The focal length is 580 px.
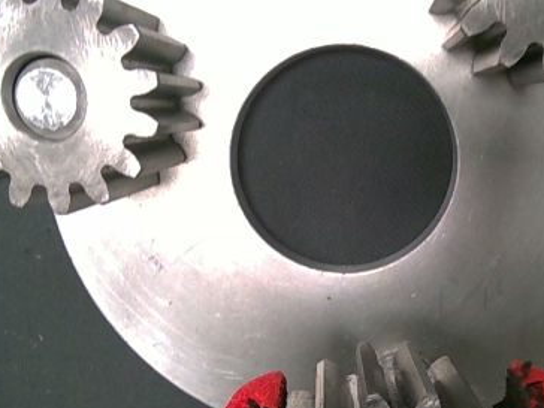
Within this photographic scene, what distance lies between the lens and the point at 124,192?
0.118 meters

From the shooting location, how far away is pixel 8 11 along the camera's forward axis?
10.8cm

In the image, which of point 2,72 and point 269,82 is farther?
point 269,82

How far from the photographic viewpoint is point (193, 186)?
134 millimetres

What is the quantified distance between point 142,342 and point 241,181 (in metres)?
0.046

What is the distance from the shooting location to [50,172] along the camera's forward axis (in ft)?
0.364

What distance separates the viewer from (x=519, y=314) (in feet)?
0.413

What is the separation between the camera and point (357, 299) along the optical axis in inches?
5.21

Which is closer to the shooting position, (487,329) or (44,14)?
(44,14)

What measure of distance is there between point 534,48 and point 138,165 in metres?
0.073

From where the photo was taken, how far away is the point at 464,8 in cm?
10.7

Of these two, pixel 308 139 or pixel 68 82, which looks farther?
pixel 308 139

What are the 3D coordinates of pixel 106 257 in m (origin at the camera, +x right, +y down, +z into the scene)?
(-0.038, 0.013, 0.140)

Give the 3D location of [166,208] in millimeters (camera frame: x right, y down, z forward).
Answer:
(-24, 1, 136)

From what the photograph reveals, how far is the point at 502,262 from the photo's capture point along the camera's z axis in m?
0.125

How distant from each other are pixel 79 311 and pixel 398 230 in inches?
3.25

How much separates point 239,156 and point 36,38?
49mm

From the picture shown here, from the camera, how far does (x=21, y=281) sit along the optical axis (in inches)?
6.02

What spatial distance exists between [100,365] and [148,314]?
23 mm

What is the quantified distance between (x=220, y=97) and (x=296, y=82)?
0.017 meters

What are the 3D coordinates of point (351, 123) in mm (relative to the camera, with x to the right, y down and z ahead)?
(18, -18, 131)
